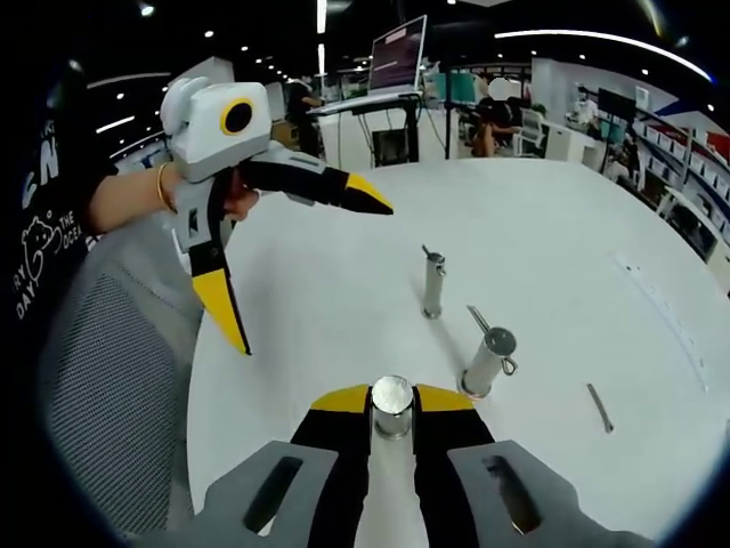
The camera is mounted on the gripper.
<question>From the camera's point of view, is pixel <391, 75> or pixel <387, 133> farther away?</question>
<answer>Pixel <387, 133></answer>
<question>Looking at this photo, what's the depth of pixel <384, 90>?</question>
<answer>Approx. 56.7 cm</answer>
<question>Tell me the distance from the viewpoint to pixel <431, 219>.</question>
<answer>Approx. 33.1 cm</answer>
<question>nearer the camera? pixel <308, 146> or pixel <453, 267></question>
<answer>Pixel <453, 267></answer>
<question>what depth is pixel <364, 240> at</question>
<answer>Approx. 30.8 cm</answer>
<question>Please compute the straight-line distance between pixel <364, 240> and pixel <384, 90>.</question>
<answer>Approx. 58.0 cm</answer>
